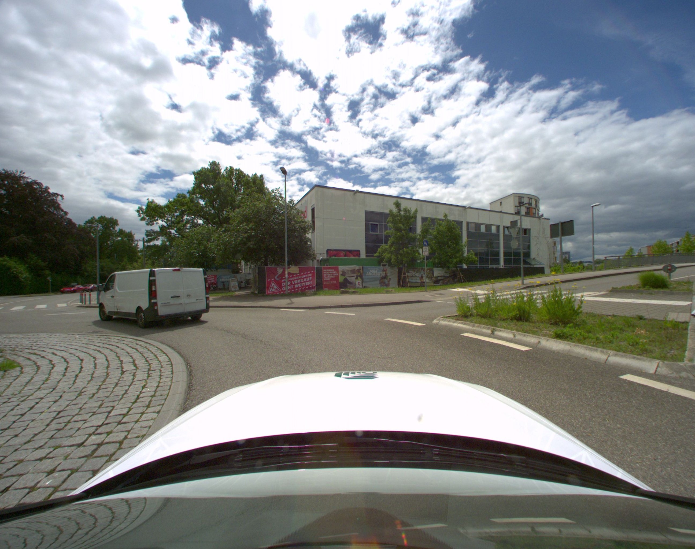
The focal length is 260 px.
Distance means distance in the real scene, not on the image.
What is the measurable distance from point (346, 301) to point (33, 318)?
14.2m

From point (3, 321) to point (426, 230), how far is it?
24273mm

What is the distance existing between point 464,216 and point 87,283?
252 feet

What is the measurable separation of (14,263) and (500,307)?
6358 centimetres

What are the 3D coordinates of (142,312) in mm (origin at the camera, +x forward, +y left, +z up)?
(8346, 6744, -1264)

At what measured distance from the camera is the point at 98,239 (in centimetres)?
6915

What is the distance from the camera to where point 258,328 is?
7838mm

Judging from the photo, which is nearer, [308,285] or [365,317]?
[365,317]

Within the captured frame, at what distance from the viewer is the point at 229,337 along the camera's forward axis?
6.83m

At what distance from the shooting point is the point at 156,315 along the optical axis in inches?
317

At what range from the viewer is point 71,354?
215 inches

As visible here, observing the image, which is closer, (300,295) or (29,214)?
(300,295)

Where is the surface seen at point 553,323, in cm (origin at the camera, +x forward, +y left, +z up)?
(622, -482, -120)

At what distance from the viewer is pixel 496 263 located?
127ft

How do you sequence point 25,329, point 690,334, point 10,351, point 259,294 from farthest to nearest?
point 259,294, point 25,329, point 10,351, point 690,334

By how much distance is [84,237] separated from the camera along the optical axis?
54027mm

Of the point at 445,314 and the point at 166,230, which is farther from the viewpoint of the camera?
the point at 166,230

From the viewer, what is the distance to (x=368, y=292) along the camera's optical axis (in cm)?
1728

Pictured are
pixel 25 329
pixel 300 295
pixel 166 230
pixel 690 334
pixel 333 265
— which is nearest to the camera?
pixel 690 334

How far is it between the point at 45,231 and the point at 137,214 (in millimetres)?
33848

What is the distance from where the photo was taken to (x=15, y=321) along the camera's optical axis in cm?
1106

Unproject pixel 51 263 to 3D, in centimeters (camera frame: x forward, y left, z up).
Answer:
(4550, 5267, 160)

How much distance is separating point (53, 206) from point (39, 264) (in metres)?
17.0
